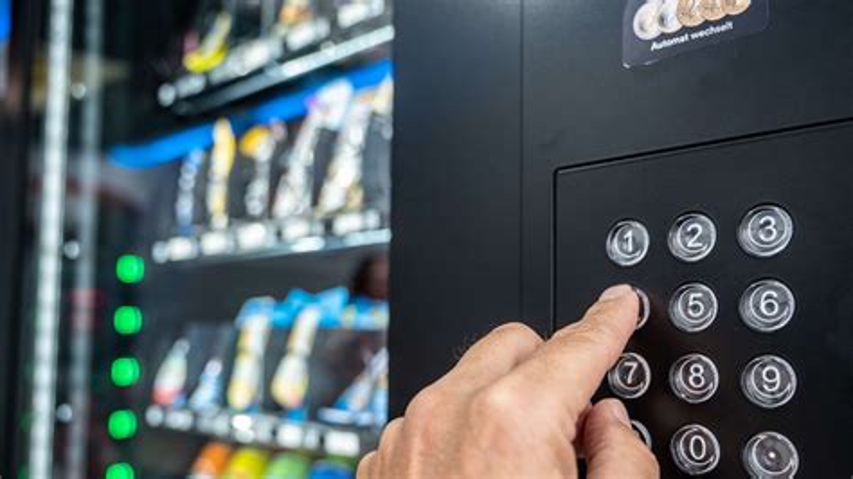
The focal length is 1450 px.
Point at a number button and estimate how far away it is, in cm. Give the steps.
Position in the image: (769, 382)
Endpoints: (742, 375), (796, 388)
Span in pixels = sqrt((796 - 742)**2 + (388 - 375)**2) = 56 px
Actual span ~ 2.2 cm
Distance = focal length * actual span / span in pixels = 1450 * 2.2 / 56 = 57.0 cm
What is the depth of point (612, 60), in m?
0.633
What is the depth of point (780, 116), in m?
0.579
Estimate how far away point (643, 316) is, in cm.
61.4
